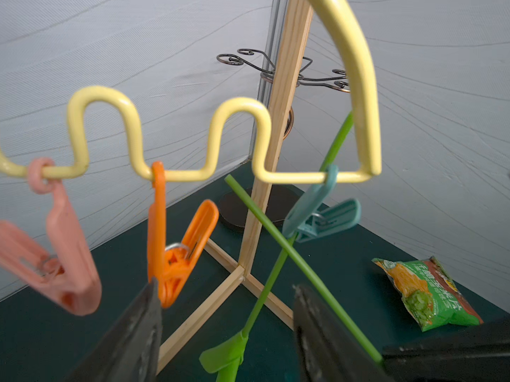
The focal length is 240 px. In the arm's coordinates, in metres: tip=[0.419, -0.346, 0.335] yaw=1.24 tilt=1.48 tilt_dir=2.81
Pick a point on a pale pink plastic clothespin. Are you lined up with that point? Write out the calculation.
Pale pink plastic clothespin: pixel (80, 290)
Going straight down, the gripper lands: below the image
Offset right in the image: about -0.066 m
Offset up in the image: about 0.009 m
Image right, in the arm's axes = (cos(yaw), sin(yaw)) = (cos(1.24), sin(1.24)) = (0.325, 0.946)
Image up, in the arm's axes = (-sin(yaw), cos(yaw)) = (-0.946, 0.325)
Move = offset right * image right + offset up * image up = -0.066 * (0.325, 0.946) + 0.009 * (-0.946, 0.325) = (-0.030, -0.060) m
New position = tip + move = (0.419, -0.346) + (-0.030, -0.060) = (0.389, -0.406) m
Length of the move = sqrt((-0.030)^2 + (-0.060)^2) = 0.067 m
Lined up (within 0.02 m)? 0.067 >= 0.02, so no
